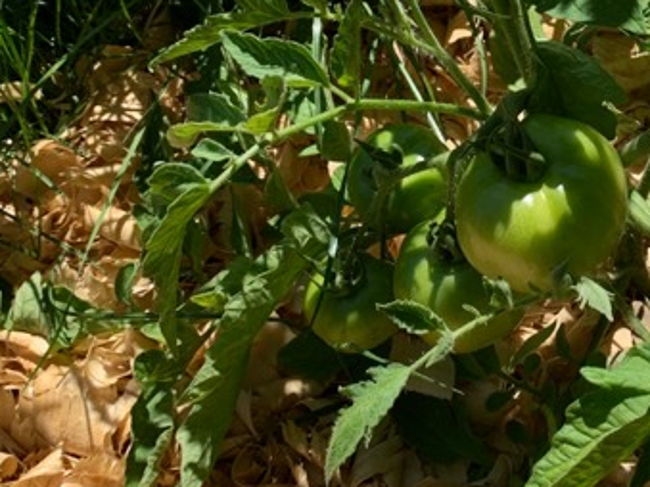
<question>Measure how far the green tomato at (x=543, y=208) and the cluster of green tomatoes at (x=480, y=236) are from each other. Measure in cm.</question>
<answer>approximately 2.8 cm</answer>
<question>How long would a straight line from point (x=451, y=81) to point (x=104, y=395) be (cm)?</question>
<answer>approximately 21.4 cm</answer>
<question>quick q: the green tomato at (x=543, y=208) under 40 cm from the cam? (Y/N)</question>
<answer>N</answer>
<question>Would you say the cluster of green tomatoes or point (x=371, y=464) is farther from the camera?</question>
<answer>point (x=371, y=464)</answer>
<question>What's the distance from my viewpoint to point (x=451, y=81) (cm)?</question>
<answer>approximately 104.7 cm</answer>
